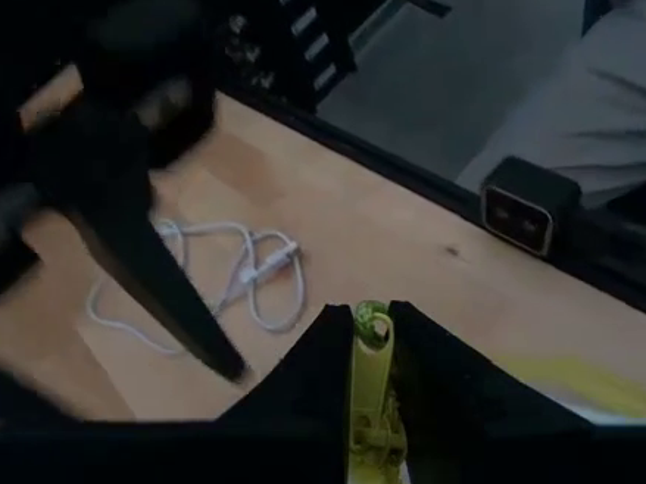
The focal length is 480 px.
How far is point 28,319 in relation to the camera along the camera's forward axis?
1.372 ft

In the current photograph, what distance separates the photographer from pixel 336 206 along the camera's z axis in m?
0.37

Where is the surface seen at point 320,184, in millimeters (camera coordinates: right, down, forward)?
(-2, -46, 383)

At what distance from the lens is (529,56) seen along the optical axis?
1.51m

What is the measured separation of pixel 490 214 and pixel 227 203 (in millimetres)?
220

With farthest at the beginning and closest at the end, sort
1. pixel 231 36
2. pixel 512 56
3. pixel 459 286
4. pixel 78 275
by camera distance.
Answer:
1. pixel 512 56
2. pixel 231 36
3. pixel 78 275
4. pixel 459 286

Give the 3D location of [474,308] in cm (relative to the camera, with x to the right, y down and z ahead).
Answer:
(9.3, 4.0, 29.1)

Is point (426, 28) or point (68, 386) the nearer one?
point (68, 386)

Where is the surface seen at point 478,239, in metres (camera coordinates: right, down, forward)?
(0.102, -0.002, 0.313)

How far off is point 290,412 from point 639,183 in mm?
719

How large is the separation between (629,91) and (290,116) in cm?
46.5

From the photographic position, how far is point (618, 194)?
2.102 ft

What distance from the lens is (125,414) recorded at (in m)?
0.34

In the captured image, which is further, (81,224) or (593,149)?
(593,149)

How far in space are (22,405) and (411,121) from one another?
5.051ft

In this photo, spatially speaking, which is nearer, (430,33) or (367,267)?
(367,267)

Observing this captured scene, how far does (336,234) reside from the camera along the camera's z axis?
1.161 ft

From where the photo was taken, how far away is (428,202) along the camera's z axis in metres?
0.34

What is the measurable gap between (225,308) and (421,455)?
0.29 metres

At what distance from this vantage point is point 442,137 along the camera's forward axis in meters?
1.47

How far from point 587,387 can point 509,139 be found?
48.6 centimetres

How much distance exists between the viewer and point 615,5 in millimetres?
681

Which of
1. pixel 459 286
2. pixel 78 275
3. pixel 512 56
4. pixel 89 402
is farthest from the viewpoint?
pixel 512 56
